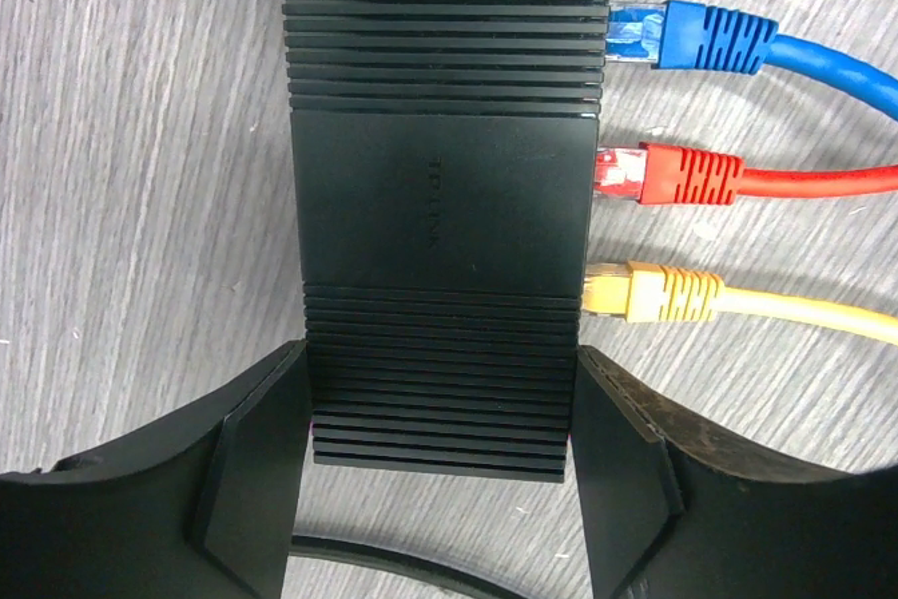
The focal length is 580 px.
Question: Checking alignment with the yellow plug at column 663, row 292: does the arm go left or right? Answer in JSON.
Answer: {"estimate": "right"}

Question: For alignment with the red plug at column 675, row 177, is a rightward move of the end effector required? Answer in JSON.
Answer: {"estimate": true}

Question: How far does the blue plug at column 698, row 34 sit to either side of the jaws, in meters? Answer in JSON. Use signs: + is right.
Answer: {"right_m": 0.054}

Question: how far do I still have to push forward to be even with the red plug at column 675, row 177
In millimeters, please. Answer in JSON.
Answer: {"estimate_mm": 18}

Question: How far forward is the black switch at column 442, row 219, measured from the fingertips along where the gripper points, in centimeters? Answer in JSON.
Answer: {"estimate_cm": 0.7}

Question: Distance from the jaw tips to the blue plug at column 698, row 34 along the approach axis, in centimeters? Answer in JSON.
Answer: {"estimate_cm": 3.1}

